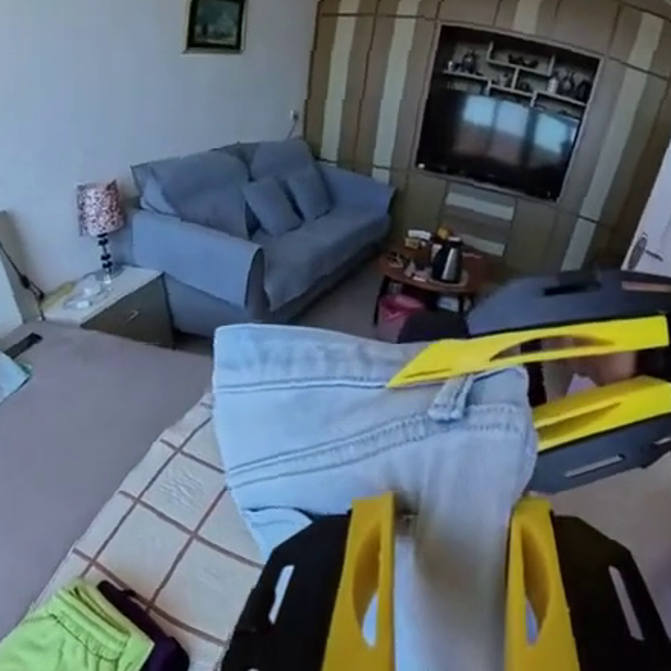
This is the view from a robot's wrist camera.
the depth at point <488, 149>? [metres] 3.392 metres
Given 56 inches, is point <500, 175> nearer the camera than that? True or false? false
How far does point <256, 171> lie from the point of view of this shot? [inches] 115.7 inches
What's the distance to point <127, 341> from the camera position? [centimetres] 154.8 centimetres
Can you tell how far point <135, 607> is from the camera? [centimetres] 62.3 centimetres
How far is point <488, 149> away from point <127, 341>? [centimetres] 308.0 centimetres
